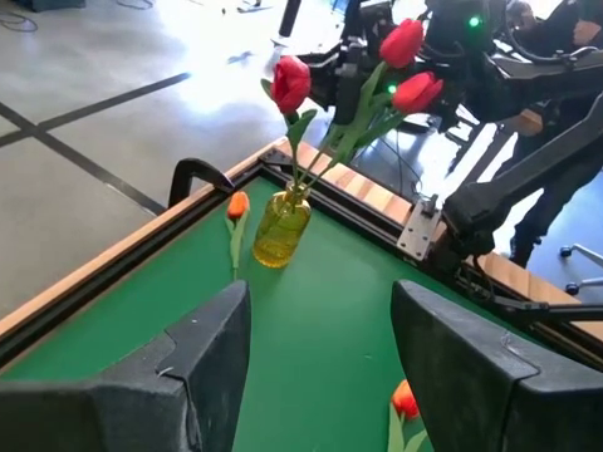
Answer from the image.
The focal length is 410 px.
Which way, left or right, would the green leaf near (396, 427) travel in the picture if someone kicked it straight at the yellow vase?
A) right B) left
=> B)
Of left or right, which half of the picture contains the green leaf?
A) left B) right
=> B)
